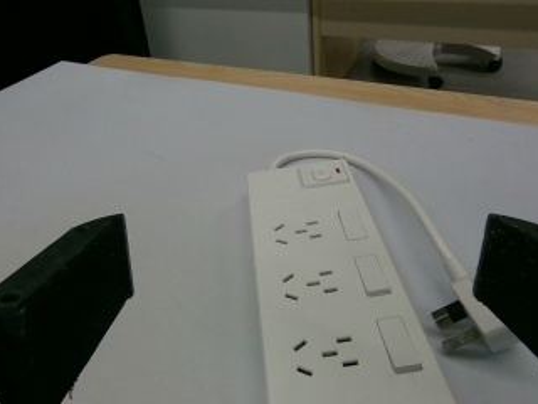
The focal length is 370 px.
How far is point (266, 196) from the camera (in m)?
0.284
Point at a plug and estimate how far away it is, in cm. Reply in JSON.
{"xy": [488, 330], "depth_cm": 18.3}
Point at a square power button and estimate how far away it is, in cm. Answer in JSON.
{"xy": [320, 174], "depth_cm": 29.2}
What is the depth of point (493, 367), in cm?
19.5
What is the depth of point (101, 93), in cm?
53.2
